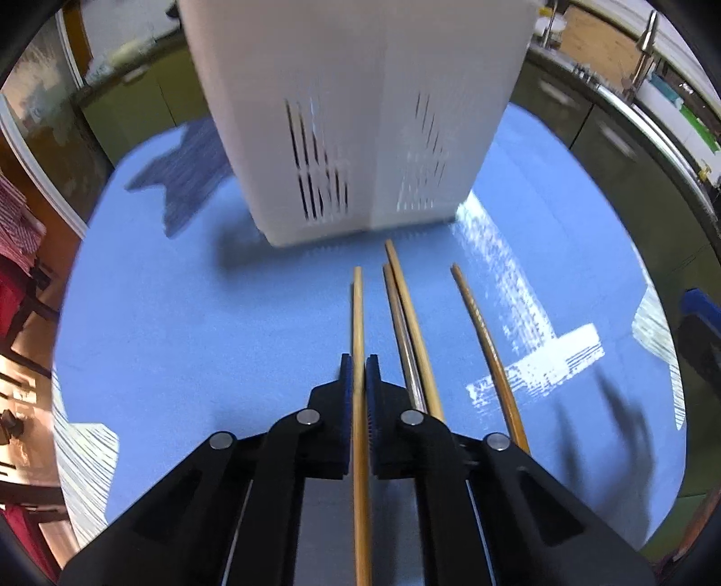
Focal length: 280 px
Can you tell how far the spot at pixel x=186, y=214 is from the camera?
18.3 centimetres.
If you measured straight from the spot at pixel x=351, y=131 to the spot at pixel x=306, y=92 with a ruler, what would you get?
Roughly 2.8 centimetres in a straight line.
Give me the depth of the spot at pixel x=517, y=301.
Around 15.5 centimetres.
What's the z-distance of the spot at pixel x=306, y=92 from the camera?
8.1 centimetres.
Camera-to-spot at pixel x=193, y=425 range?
Around 12.0 centimetres.
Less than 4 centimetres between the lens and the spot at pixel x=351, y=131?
No.
